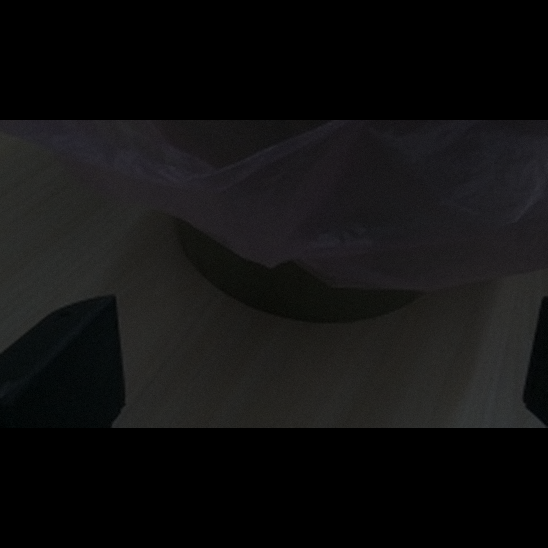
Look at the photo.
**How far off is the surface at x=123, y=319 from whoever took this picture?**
234 millimeters

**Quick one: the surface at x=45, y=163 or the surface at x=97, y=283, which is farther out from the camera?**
The surface at x=45, y=163

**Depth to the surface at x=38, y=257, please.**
256 millimeters

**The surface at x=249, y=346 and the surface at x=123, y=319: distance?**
62 millimeters

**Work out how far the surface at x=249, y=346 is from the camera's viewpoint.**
228 millimeters

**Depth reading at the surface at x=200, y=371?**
218 millimeters

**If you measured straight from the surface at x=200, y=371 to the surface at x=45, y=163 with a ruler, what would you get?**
182 millimeters

